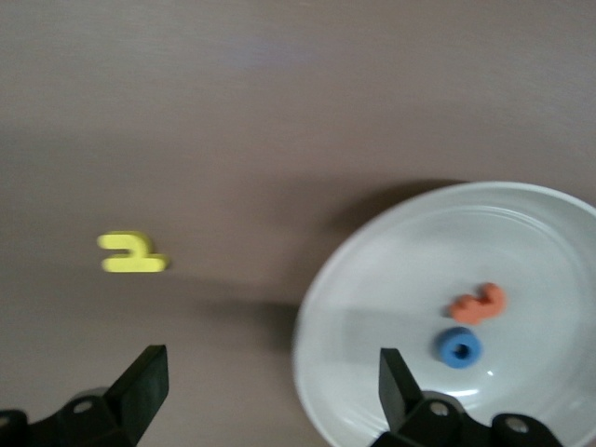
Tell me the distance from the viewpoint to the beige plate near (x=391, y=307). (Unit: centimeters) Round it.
approximately 21 cm

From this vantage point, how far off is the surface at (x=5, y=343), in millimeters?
approximately 232 mm

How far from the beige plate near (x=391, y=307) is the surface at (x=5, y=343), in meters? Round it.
approximately 0.25 m

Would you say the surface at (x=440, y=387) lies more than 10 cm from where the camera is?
yes

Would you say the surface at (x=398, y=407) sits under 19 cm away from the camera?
yes

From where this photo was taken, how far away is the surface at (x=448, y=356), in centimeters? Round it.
approximately 22 cm

